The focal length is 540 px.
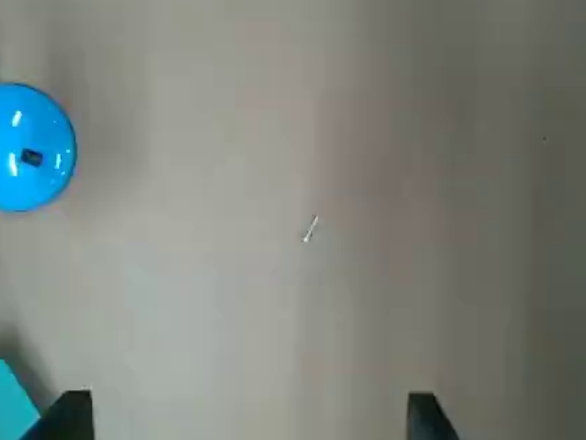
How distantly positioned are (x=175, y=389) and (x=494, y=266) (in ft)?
1.305

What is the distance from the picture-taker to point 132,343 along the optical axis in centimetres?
61.4

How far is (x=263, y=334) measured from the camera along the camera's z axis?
617 millimetres

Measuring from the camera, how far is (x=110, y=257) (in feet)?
1.988

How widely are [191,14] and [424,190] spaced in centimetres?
32.5

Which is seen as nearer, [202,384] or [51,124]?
[51,124]

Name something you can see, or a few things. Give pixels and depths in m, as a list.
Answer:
- long screw (310, 230): 0.609 m

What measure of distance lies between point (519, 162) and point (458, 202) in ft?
0.268

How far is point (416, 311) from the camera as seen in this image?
619mm

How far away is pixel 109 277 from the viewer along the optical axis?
608mm

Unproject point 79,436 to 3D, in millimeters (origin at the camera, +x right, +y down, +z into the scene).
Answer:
(-54, 54, 131)

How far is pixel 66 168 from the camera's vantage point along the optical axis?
0.589m

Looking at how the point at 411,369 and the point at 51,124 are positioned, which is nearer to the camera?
the point at 51,124

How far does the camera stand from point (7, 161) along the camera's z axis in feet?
1.861

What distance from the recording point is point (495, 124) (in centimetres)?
60.5

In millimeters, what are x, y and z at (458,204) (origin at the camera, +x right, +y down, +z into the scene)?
(188, -18, 611)

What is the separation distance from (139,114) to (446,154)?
347 millimetres
